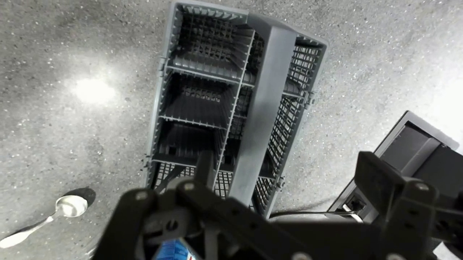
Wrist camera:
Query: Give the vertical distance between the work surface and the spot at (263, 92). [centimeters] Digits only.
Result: 21.0
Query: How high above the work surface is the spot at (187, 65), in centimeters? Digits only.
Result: 11.3
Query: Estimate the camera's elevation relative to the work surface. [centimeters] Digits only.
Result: 36.4
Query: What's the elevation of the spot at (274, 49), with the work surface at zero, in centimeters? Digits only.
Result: 21.2
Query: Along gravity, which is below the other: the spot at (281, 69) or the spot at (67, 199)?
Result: spot at (67, 199)
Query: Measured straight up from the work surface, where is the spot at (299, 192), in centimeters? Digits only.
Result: 0.0
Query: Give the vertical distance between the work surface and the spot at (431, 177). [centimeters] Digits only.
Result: 3.1
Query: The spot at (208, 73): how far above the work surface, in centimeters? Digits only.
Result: 11.6
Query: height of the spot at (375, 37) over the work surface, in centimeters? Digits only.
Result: 0.0
